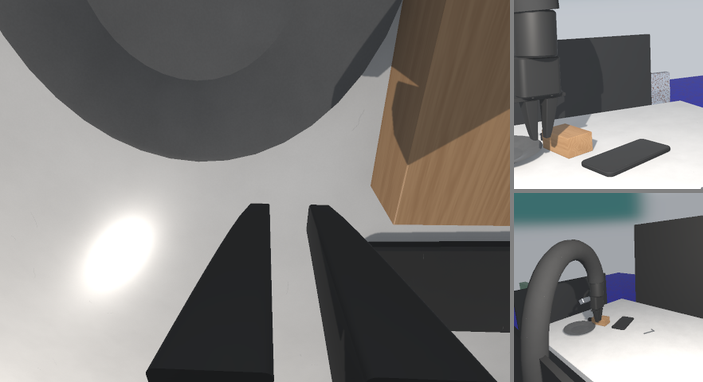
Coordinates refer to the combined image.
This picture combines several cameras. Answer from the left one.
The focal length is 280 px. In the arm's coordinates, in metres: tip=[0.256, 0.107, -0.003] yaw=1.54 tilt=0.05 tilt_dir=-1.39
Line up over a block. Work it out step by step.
Block: at (447, 116)
Spot straight below the gripper: (286, 167)
Offset right in the image ≈ 0.053 m
Offset up in the image ≈ 0.040 m
Image right, in the arm's axes = (cos(yaw), sin(yaw)) = (cos(1.54), sin(1.54)) = (0.031, 1.000)
Image up, in the arm's axes = (-sin(yaw), cos(yaw)) = (-1.000, 0.031)
Move = offset right × image right + offset up × image up = 0.053 × (0.031, 1.000) + 0.040 × (-1.000, 0.031) = (-0.038, 0.054) m
Goal = tip + move = (0.256, 0.107) + (-0.038, 0.054) = (0.218, 0.161) m
Length of the move = √((-0.038)² + 0.054²) = 0.066 m
Lined up to begin with (within 0.02 m)? 0.066 ≥ 0.02, so no
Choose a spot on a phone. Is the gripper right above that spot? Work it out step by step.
Phone: at (456, 280)
Spot straight below the gripper: (286, 167)
Offset right in the image ≈ 0.107 m
Offset up in the image ≈ -0.066 m
Image right, in the arm's axes = (cos(yaw), sin(yaw)) = (cos(1.54), sin(1.54)) = (0.031, 1.000)
Image up, in the arm's axes = (-sin(yaw), cos(yaw)) = (-1.000, 0.031)
Move = offset right × image right + offset up × image up = 0.107 × (0.031, 1.000) + (-0.066) × (-1.000, 0.031) = (0.069, 0.105) m
Goal = tip + move = (0.256, 0.107) + (0.069, 0.105) = (0.325, 0.212) m
Length of the move = √(0.069² + 0.105²) = 0.126 m
Lined up (within 0.02 m)? 0.126 ≥ 0.02, so no
